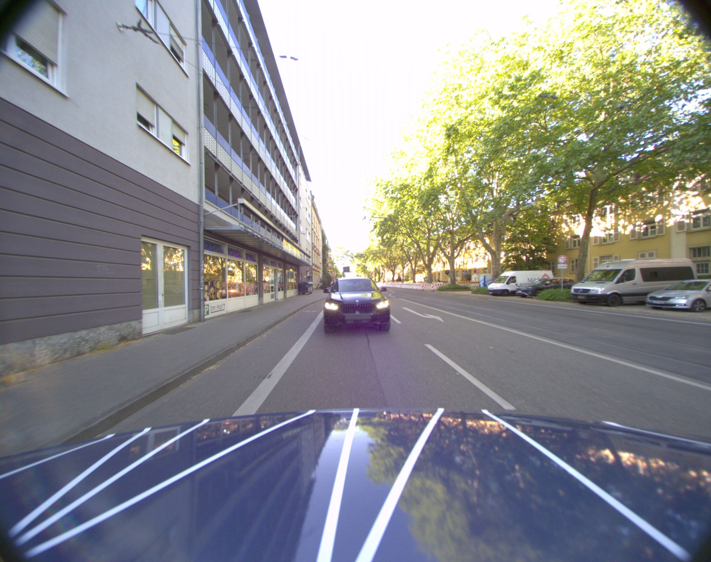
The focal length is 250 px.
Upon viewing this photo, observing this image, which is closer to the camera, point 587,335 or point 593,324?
point 587,335

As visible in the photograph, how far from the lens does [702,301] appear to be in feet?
36.8

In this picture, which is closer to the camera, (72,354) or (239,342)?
(72,354)

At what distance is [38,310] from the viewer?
3.93m

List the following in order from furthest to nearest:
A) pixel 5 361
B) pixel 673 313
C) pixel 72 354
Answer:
pixel 673 313 → pixel 72 354 → pixel 5 361

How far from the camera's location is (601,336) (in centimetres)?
679

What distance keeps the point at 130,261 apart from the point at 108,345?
1834 millimetres

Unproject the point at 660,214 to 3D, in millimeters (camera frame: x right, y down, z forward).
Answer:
(26918, -6141, 22150)

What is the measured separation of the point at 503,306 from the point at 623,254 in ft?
69.9

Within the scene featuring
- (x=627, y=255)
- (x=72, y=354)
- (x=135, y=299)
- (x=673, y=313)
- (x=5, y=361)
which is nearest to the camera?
(x=5, y=361)

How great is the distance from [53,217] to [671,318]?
1987 cm

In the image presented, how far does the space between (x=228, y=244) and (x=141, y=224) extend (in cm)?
462

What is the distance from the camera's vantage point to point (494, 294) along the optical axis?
23416mm

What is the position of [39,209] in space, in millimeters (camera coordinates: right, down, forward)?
(-5058, -1176, 3973)

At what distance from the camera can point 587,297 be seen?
1437 centimetres

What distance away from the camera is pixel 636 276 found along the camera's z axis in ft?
45.0

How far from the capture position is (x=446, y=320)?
1007 centimetres

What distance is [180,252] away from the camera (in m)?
7.60

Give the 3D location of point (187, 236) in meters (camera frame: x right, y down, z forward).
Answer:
(-5.28, -1.46, 7.78)

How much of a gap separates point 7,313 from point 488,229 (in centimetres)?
4718

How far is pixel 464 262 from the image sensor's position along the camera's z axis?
57.2 metres

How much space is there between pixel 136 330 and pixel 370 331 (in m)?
6.02

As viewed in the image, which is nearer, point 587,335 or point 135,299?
point 135,299
